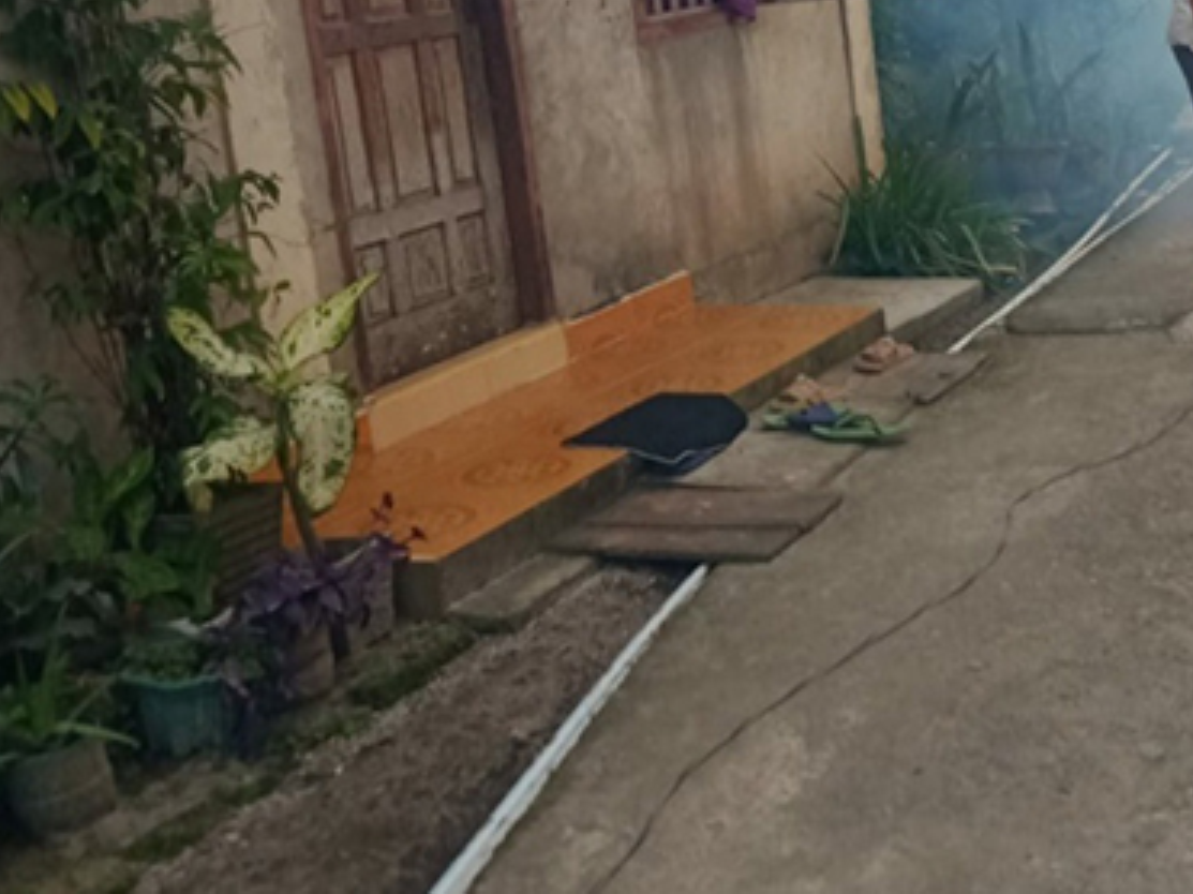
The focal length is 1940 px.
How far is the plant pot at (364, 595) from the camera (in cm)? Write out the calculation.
Opposite edges: (364, 541), (371, 645)
True size: about 25.6 cm
Size in pixels = sqrt((371 - 364)^2 + (645 - 541)^2) = 104 px
Depth = focal length * true size / size in pixels = 1940 * 25.6 / 104 = 477.5 cm
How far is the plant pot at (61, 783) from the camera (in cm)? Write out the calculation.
Opposite edges: (10, 808), (114, 771)
True size: about 22.4 cm
Size in pixels = sqrt((114 - 10)^2 + (808 - 771)^2) = 110 px
Depth = focal length * true size / size in pixels = 1940 * 22.4 / 110 = 395.1 cm
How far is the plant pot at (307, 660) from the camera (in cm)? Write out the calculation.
Opposite edges: (314, 626), (309, 701)
True size: about 17.3 cm
Size in pixels = sqrt((314 - 309)^2 + (701 - 626)^2) = 75 px
Depth = focal length * true size / size in pixels = 1940 * 17.3 / 75 = 447.5 cm
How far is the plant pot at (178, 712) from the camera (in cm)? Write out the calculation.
Opposite edges: (136, 718), (232, 718)
True size: about 21.2 cm
Size in pixels = 232 - 136 = 96 px
Depth = focal length * true size / size in pixels = 1940 * 21.2 / 96 = 428.4 cm
